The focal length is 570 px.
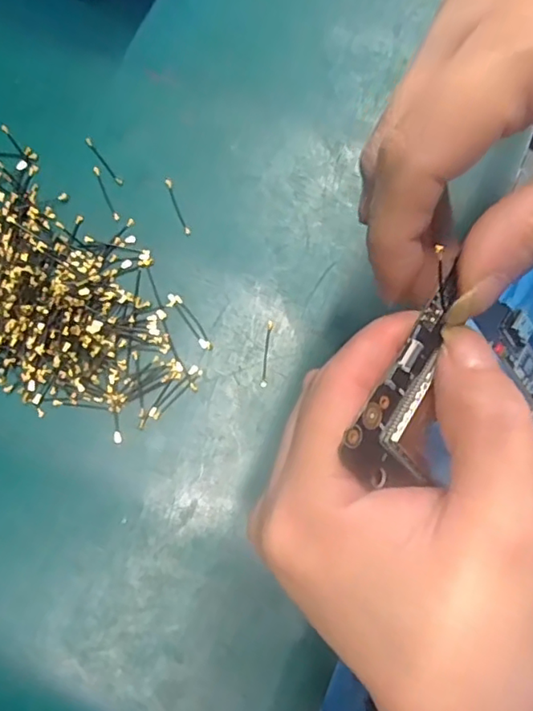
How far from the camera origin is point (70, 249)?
0.241 metres

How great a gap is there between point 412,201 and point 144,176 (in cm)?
15.9

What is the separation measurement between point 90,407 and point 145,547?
59 mm

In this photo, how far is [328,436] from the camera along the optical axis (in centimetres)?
13.3

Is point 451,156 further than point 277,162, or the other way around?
point 277,162

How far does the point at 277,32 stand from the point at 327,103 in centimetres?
4.8

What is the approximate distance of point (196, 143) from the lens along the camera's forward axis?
257 millimetres

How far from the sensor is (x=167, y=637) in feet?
0.715

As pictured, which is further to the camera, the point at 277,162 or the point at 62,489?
the point at 277,162

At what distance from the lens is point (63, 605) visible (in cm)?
21.9

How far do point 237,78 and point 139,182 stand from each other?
2.83 inches

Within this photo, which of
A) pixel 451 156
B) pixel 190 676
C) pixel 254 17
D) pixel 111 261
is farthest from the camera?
pixel 254 17

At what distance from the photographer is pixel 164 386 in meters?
0.234

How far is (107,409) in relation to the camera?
229 mm

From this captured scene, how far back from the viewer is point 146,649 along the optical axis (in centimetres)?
21.7

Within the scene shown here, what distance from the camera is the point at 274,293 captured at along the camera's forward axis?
0.241 meters

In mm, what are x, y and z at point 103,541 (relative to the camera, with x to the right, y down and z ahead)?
(-63, 72, 222)

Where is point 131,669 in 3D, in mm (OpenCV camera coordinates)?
(-51, 118, 215)

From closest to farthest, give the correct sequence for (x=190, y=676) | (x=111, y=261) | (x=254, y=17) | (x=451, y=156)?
(x=451, y=156), (x=190, y=676), (x=111, y=261), (x=254, y=17)

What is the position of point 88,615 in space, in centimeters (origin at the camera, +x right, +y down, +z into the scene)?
(-6.8, 9.9, 21.8)

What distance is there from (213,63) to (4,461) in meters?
0.203

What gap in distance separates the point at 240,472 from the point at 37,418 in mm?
84
